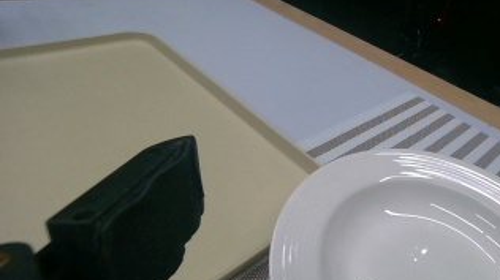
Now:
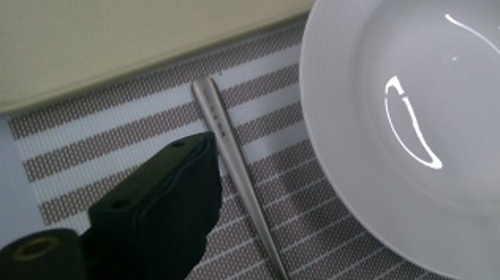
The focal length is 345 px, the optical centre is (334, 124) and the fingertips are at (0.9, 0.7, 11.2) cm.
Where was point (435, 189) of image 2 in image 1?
out of view
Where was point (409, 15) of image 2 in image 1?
[356, 221]
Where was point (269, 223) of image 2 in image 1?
out of view
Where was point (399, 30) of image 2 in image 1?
[354, 237]
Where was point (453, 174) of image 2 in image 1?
out of view
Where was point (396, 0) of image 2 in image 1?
[341, 212]
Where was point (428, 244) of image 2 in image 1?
out of view
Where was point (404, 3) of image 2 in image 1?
[348, 213]
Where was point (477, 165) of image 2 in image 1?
out of view
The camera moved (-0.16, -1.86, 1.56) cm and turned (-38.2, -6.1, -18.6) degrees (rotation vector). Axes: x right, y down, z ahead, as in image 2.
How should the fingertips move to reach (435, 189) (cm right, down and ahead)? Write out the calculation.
Match in image 1: out of view, so can't triangulate
Depth by eye ≈ 20.1 cm
Right of the camera = (x − centre x) × depth / focal length = (435 − 334) × 20.1 / 345 = 5.9 cm
Down from the camera = (y − centre y) × depth / focal length = (189 − 124) × 20.1 / 345 = 3.8 cm
From the fingertips = (right, down, depth) − fingertips = (5.9, 3.8, 20.1) − (0.9, 0.7, 11.2) = (5.0, 3.1, 8.9) cm
Would the fingertips close on that exact spot? no
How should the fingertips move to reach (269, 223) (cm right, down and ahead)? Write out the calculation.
Match in image 1: out of view, so can't triangulate
Depth by eye ≈ 18.6 cm
Right of the camera = (x − centre x) × depth / focal length = (269 − 334) × 18.6 / 345 = -3.5 cm
Down from the camera = (y − centre y) × depth / focal length = (223 − 124) × 18.6 / 345 = 5.3 cm
From the fingertips = (right, down, depth) − fingertips = (-3.5, 5.3, 18.6) − (0.9, 0.7, 11.2) = (-4.4, 4.6, 7.4) cm
Would the fingertips close on that exact spot? no
